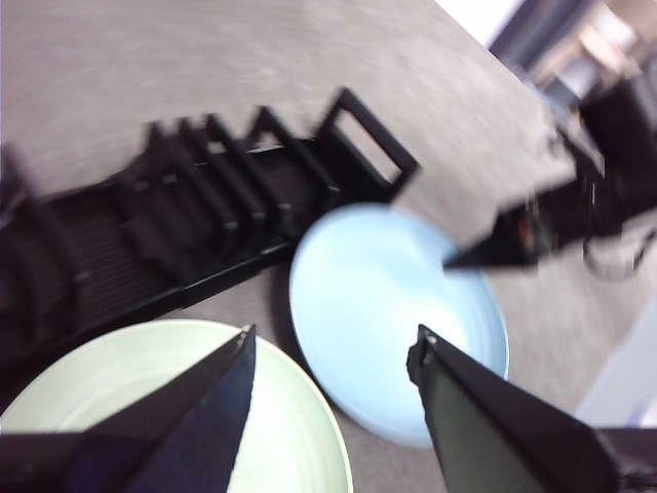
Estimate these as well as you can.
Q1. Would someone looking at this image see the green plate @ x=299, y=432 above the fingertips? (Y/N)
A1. N

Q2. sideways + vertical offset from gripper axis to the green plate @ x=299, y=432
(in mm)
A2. Left 25 millimeters and down 158 millimeters

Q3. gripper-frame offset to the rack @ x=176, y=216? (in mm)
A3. Left 125 millimeters, down 33 millimeters and forward 236 millimeters

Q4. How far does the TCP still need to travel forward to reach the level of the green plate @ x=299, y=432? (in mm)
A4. 139 millimeters

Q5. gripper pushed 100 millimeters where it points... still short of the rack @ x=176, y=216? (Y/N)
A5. Y

